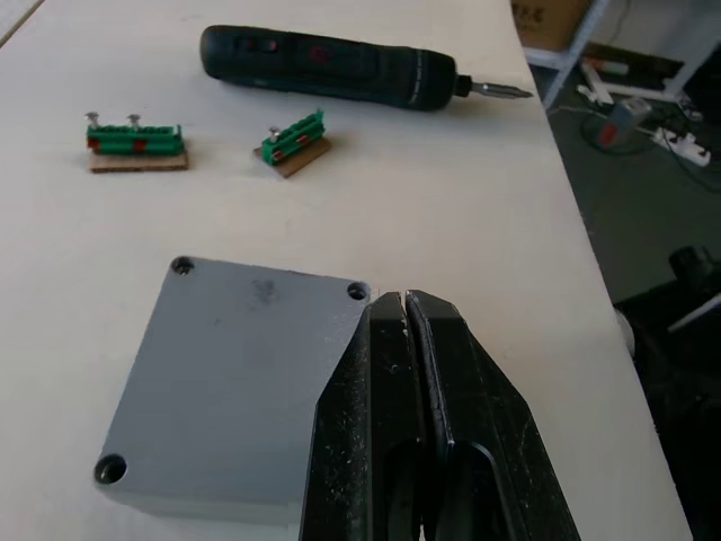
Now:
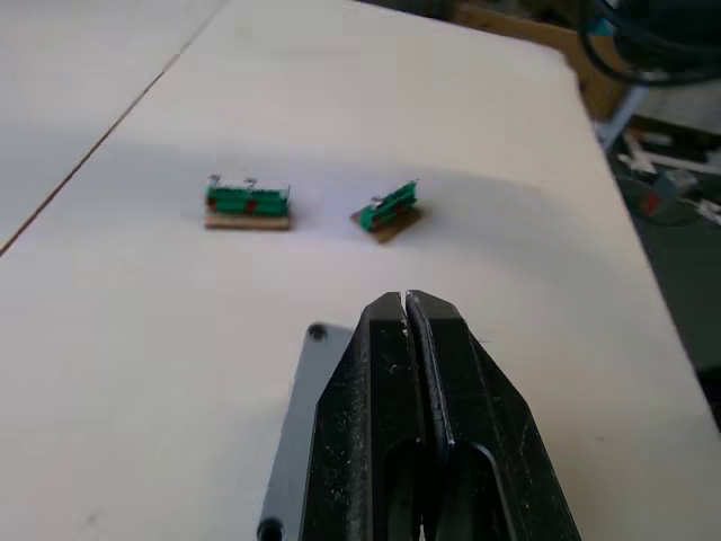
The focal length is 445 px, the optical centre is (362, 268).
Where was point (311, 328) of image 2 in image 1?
[175, 263]
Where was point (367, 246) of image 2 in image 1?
[271, 182]
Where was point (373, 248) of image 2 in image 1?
[278, 184]
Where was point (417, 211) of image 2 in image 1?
[324, 142]
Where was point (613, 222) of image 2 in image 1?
[537, 145]
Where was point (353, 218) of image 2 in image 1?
[255, 152]
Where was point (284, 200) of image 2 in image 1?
[177, 136]
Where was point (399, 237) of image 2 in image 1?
[306, 171]
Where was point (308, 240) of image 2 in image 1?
[205, 179]
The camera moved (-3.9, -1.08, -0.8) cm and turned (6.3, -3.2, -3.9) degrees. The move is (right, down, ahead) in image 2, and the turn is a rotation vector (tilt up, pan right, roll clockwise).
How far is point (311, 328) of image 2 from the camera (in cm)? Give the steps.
Match in image 1: (175, 263)
Lens distortion: small
Without the rotation = (175, 263) rotated by (-6.3, 3.2, 3.9) degrees = (202, 300)
Parallax in x = 202 - 311 = -109 px
Pixels from centre = 202 - 362 = -160 px
Depth = (focal length * move right - pixels from centre * move ahead) / parallax = (445 * (-3.9) - (-160) * (-0.8)) / (-109) = (-1735.5 - 128) / (-109) = -1863.5 / (-109) = 17.1 cm
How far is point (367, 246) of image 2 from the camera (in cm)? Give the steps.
Match in image 1: (271, 182)
Lens distortion: small
Without the rotation = (271, 182) rotated by (-6.3, 3.2, 3.9) degrees = (302, 227)
Parallax in x = 302 - 367 = -65 px
Pixels from centre = 302 - 362 = -60 px
Depth = (focal length * move right - pixels from centre * move ahead) / parallax = (445 * (-3.9) - (-60) * (-0.8)) / (-65) = (-1735.5 - 48) / (-65) = -1783.5 / (-65) = 27.4 cm
